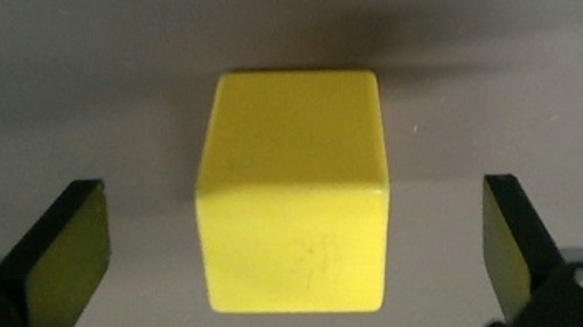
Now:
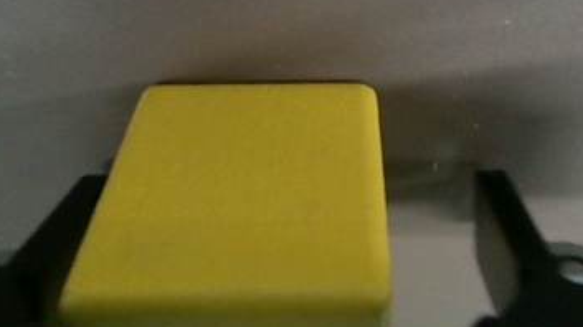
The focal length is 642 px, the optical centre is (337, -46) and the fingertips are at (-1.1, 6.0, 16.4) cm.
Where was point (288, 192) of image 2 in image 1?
[323, 135]
